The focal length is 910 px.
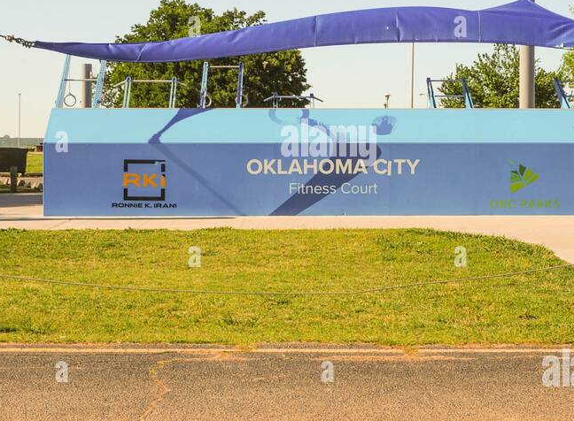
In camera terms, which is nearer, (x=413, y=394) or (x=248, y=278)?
(x=413, y=394)

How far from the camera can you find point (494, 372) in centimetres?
853

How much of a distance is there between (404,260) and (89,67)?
19943 mm

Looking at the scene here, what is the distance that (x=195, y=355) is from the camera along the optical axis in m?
9.34

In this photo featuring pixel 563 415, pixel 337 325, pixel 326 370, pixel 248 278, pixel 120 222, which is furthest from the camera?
pixel 120 222

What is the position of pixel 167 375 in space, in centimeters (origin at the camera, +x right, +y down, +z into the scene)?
(-111, 154, 858)

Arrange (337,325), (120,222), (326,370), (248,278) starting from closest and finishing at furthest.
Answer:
(326,370) < (337,325) < (248,278) < (120,222)

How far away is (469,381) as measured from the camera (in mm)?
8238

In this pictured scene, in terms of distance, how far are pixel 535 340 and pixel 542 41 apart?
50.3 ft

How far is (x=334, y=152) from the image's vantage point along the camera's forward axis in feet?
76.7

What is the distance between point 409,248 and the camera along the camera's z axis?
680 inches

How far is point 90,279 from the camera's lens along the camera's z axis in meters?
14.8

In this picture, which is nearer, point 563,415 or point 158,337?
point 563,415

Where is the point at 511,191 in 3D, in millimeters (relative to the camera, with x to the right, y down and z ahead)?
(5825, -493, 23283)

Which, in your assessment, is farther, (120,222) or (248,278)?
(120,222)

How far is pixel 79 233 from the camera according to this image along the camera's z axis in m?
18.9

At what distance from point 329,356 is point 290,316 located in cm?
221

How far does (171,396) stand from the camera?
786 cm

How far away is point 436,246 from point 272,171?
7.00m

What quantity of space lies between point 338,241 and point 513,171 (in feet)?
23.9

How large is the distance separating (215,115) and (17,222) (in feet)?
19.4

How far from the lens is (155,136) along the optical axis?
23.4 meters

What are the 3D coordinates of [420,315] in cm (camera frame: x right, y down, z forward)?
(168, 132, 1140)
